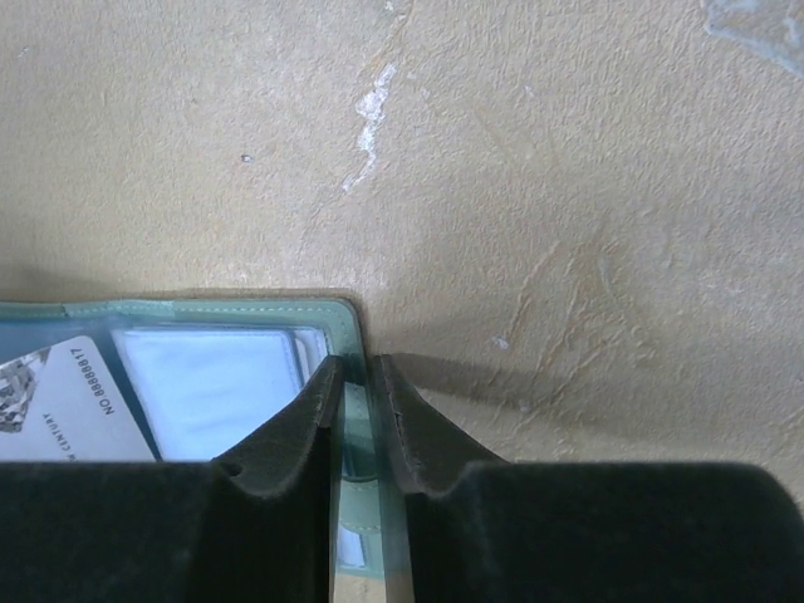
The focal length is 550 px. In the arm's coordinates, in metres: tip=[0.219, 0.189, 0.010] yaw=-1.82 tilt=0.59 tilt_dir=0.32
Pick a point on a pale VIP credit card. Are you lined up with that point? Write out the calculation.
Pale VIP credit card: pixel (38, 408)
Going straight down, the gripper lands at: (360, 364)
Gap right in the picture ≈ -0.092 m
Gap up in the picture ≈ -0.017 m
Picture right, in the arm's axes = (cos(yaw), sin(yaw)) = (cos(-1.82), sin(-1.82)) = (-0.247, -0.969)
Picture up, in the arm's axes = (-sin(yaw), cos(yaw)) = (0.969, -0.247)
Move = gap right × picture right + gap up × picture up = -0.092 × (-0.247, -0.969) + (-0.017) × (0.969, -0.247) = (0.006, 0.093) m
Target = tip + move = (0.219, 0.189) + (0.006, 0.093) = (0.225, 0.282) m
Length of the move = √(0.006² + 0.093²) = 0.093 m
Lined up (within 0.02 m)? 0.093 ≥ 0.02, so no
